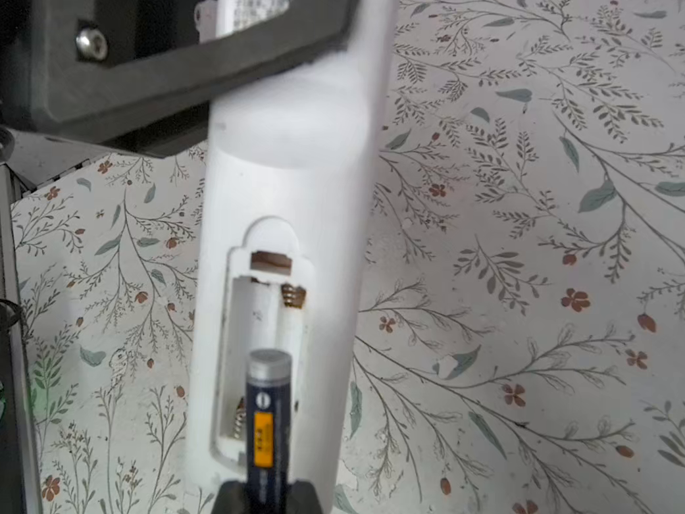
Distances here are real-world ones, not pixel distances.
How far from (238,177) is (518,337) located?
9.99 inches

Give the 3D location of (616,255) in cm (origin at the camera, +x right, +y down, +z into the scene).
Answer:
(18.6, -0.1, 34.5)

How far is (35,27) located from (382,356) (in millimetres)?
267

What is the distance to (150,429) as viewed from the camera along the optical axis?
0.294 m

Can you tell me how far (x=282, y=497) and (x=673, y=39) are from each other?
1.794 feet

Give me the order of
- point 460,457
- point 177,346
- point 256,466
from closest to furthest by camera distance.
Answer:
point 256,466
point 460,457
point 177,346

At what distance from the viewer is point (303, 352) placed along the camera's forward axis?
0.121m

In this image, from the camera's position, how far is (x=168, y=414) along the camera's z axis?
29.9 centimetres

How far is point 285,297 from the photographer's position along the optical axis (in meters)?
0.124

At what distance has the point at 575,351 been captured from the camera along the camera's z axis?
12.14 inches

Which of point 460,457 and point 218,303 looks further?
point 460,457

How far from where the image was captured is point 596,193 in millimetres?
377

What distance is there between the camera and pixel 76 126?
0.102 metres

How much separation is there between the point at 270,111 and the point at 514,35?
0.469 m

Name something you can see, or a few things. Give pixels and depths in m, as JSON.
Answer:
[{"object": "table", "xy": [599, 282], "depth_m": 0.334}, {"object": "spring", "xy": [294, 295], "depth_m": 0.123}, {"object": "remote control", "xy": [290, 144], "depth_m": 0.116}]

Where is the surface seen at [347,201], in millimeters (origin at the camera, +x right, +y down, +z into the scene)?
(0, -14, 117)

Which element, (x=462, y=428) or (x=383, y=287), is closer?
(x=462, y=428)

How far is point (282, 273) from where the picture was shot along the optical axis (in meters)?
0.120
